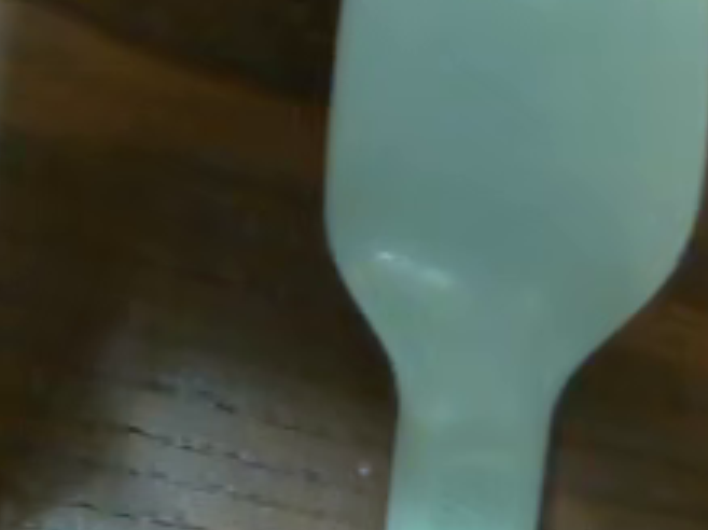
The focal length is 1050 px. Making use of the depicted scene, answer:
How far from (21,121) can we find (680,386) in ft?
0.196

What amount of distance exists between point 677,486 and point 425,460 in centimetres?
2.3

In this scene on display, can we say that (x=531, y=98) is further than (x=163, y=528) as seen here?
No

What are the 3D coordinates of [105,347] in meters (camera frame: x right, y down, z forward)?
(-0.021, 0.007, 0.090)

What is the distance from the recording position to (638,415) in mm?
93

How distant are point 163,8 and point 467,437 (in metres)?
0.044

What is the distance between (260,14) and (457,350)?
3.1cm

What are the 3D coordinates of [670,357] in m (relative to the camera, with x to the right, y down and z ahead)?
(0.027, 0.008, 0.091)

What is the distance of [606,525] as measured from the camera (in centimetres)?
9.8

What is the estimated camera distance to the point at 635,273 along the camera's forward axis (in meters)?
0.083

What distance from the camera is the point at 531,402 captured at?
90 mm

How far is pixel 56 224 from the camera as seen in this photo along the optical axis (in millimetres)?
85

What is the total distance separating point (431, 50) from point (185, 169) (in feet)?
0.073

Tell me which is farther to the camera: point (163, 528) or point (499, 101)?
point (163, 528)

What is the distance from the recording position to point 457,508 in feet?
0.314

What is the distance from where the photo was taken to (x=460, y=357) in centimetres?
8.7

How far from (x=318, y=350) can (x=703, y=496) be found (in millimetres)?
38

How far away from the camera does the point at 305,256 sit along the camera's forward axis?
8.7 cm

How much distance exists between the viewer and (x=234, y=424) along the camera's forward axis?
0.305 ft

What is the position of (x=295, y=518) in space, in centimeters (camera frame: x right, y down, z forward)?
(-0.5, 2.3, 9.7)
